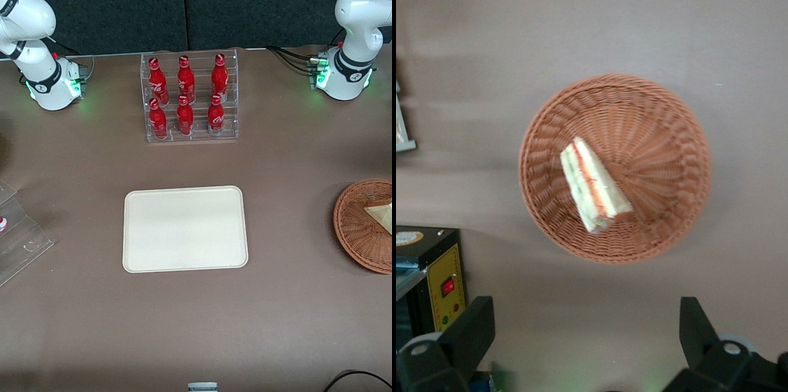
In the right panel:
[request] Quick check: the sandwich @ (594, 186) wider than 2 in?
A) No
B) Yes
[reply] B
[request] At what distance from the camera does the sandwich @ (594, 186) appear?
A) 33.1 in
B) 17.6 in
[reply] B
